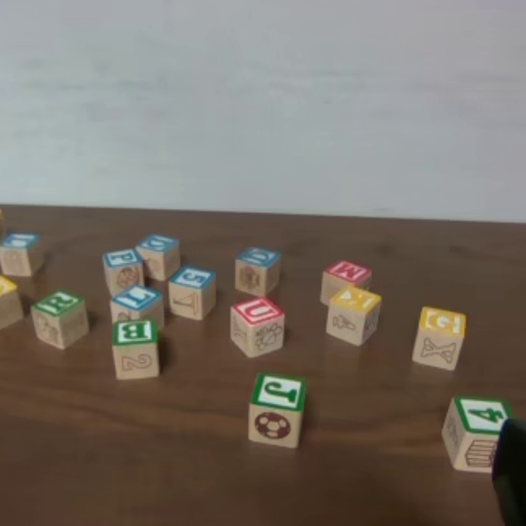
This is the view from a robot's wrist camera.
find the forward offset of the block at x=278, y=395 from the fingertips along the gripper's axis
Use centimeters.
Around 18.8 centimeters to go.
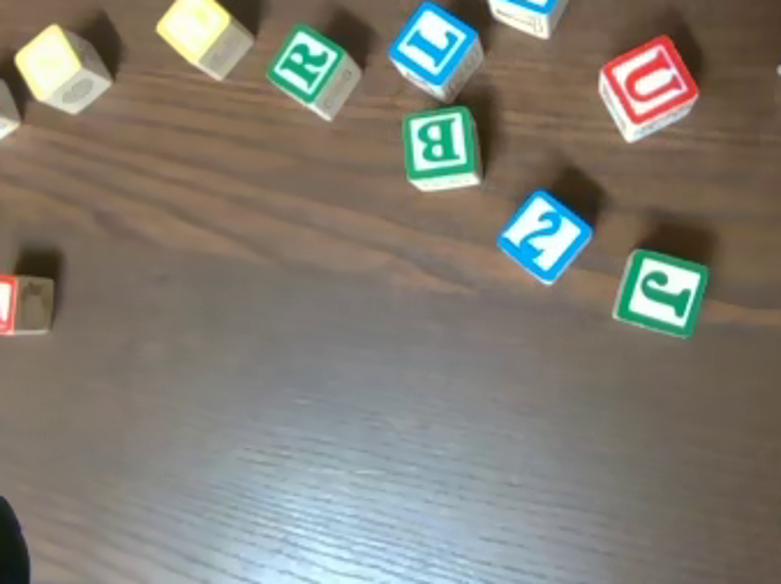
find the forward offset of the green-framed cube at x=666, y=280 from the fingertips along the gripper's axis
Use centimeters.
Around 20.1 centimeters to go.
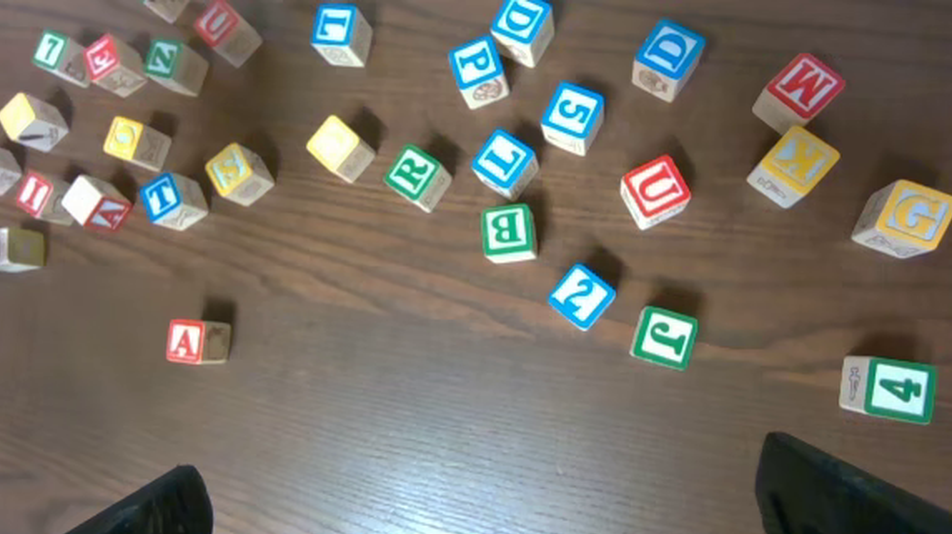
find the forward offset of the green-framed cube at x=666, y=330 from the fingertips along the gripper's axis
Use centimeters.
Around 19.9 centimeters to go.
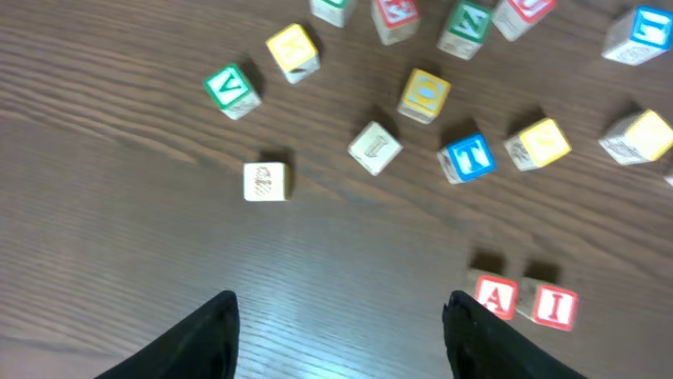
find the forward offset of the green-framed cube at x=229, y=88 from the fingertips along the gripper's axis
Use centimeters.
Around 21.2 centimeters to go.
